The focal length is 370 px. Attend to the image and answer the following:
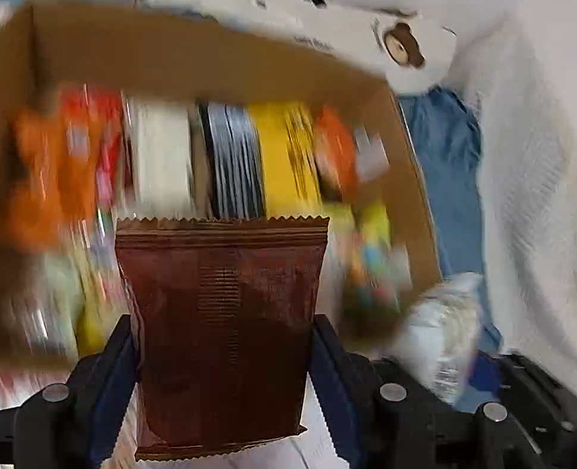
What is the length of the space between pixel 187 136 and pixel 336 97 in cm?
16.6

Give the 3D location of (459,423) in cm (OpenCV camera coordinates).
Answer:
(4.4, 4.5, 7.4)

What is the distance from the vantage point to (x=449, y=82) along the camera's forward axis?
51.43 inches

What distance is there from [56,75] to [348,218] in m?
0.296

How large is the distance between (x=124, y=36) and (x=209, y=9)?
27.68 inches

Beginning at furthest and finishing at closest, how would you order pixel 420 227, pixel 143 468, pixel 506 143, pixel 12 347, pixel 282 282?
pixel 506 143 → pixel 420 227 → pixel 143 468 → pixel 12 347 → pixel 282 282

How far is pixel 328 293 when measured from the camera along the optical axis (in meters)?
0.299

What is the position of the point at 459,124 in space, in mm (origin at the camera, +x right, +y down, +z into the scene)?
(639, -388, 1192)

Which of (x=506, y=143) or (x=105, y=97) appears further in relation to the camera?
(x=506, y=143)

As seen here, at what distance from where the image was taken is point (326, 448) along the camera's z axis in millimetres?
316

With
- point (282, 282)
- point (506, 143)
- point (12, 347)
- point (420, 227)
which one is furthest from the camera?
point (506, 143)

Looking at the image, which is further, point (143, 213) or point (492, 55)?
point (492, 55)

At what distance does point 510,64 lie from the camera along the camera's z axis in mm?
1071

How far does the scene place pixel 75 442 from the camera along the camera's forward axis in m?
0.058

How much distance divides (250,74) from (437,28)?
1.078 meters

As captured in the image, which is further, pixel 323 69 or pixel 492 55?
pixel 492 55

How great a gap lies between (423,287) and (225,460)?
0.222 metres

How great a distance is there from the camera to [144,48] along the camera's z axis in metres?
0.258

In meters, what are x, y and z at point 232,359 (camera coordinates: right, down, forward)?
(-0.016, 0.039, 0.107)

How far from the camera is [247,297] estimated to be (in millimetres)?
107

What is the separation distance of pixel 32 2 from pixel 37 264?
0.201m

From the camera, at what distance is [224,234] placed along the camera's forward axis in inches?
4.15

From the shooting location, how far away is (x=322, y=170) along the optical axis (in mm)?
325
